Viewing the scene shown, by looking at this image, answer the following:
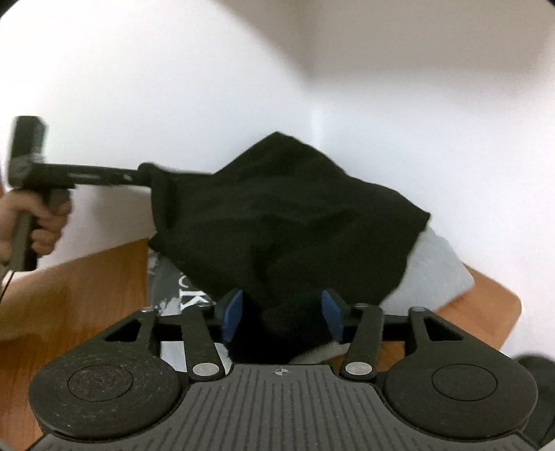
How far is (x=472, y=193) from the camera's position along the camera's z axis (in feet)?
0.71

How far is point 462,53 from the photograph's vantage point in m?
0.17

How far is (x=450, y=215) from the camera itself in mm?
252

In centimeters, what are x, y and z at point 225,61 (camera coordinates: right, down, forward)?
(-8.0, -24.7, 29.8)

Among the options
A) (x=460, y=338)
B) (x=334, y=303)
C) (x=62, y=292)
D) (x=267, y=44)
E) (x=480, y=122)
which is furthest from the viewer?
(x=267, y=44)

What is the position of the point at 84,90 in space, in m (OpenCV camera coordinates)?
(-0.274, -0.201, 0.235)

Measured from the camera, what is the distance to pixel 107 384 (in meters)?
0.04

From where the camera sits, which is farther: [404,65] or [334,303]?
[404,65]

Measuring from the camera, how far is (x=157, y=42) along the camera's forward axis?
250 millimetres

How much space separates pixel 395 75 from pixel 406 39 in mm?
55

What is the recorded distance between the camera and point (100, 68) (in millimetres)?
232

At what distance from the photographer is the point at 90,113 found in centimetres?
25.4

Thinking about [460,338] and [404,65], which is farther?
[404,65]

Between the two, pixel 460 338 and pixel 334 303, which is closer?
pixel 460 338

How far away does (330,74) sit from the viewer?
1.160 ft

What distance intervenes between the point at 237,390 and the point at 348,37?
0.44 metres

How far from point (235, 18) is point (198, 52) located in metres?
0.08

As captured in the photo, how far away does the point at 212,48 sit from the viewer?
283 millimetres

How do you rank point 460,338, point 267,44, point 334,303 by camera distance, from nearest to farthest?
point 460,338 → point 334,303 → point 267,44

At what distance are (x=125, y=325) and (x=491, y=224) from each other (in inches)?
11.80

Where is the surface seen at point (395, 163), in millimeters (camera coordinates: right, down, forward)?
(153, -97, 315)

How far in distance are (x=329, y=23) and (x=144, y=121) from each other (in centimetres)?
32.7

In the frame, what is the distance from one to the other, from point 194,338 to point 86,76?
1.263 feet
